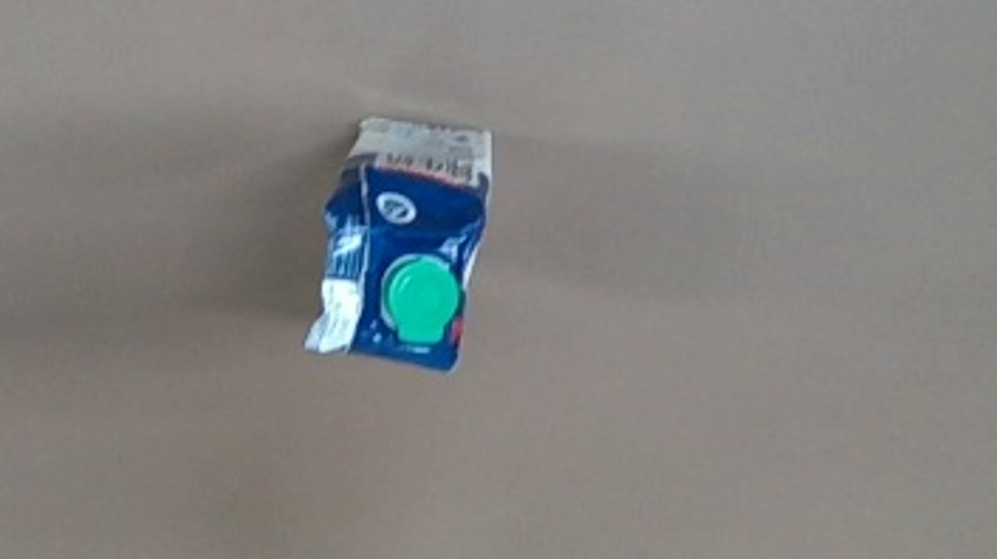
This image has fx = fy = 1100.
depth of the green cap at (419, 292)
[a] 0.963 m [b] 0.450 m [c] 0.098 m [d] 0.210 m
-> [b]
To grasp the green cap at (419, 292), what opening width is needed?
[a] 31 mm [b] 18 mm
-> [a]
